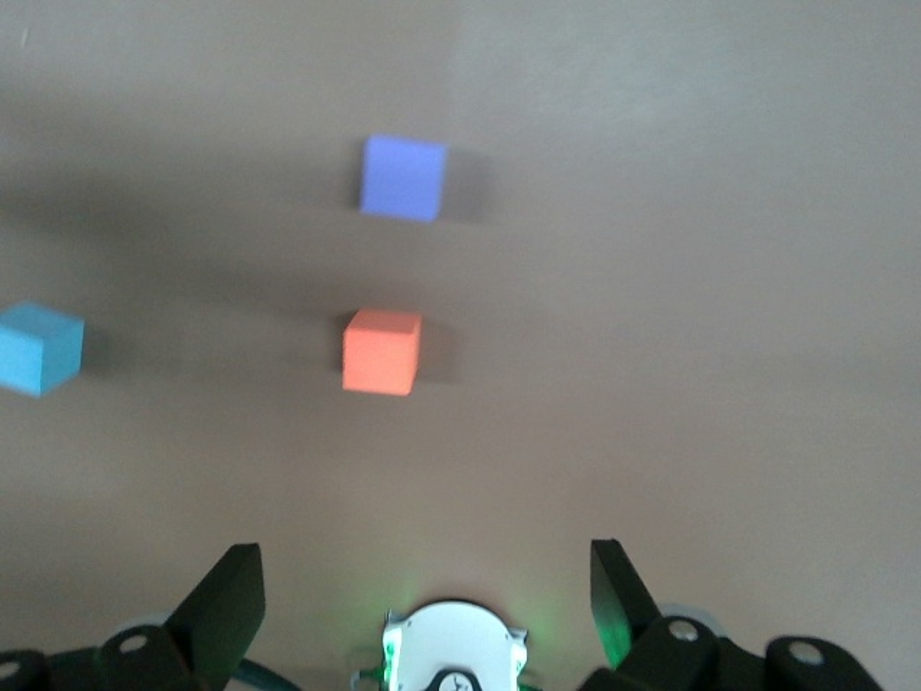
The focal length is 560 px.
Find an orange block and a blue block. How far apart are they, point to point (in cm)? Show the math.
Orange block: pixel (382, 339), depth ≈ 50.9 cm
Blue block: pixel (39, 337), depth ≈ 53.6 cm
Gap across the image ≈ 33.8 cm
Depth gap = 53.6 - 50.9 = 2.7 cm
Straight-line distance = sqrt(gap across the image^2 + depth gap^2) = sqrt(33.8^2 + 2.7^2) = 33.9 cm
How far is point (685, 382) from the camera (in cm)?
57.7
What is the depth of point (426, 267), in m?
0.546
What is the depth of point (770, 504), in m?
0.627
